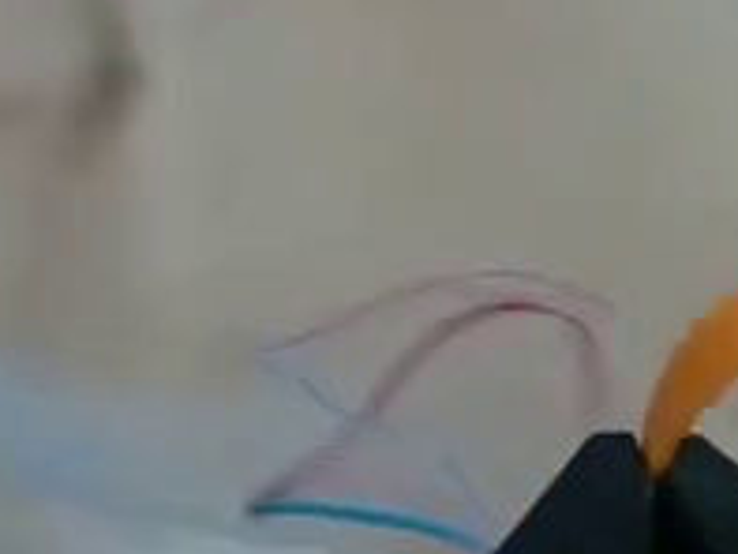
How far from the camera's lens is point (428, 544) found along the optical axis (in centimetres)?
20.4

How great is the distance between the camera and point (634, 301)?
8.09 inches

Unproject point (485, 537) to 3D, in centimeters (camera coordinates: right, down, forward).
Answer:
(2.0, 4.3, 20.0)

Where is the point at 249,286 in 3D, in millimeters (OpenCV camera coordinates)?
(-22, 2, 241)

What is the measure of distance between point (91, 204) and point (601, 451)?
0.615ft

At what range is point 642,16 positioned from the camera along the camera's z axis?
0.228 meters

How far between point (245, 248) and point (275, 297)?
14 millimetres

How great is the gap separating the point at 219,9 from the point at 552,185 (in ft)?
0.310

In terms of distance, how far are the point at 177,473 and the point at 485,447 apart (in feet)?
0.197

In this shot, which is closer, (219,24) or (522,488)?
(522,488)

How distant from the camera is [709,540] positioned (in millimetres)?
79

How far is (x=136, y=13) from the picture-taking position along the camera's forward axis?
284 millimetres

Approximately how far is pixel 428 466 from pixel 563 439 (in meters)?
0.024

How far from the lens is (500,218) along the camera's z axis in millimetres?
223

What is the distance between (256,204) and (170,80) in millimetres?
42

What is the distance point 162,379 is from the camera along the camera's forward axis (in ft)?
0.789

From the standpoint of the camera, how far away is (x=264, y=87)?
26.0 cm

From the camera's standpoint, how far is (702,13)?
222 mm

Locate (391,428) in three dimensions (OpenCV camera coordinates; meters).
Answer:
(0.005, 0.027, 0.215)

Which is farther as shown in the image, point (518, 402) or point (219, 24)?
point (219, 24)
